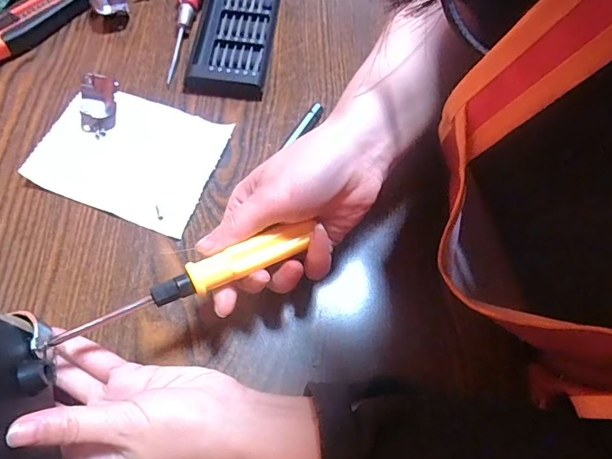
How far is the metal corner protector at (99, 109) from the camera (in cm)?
35.4
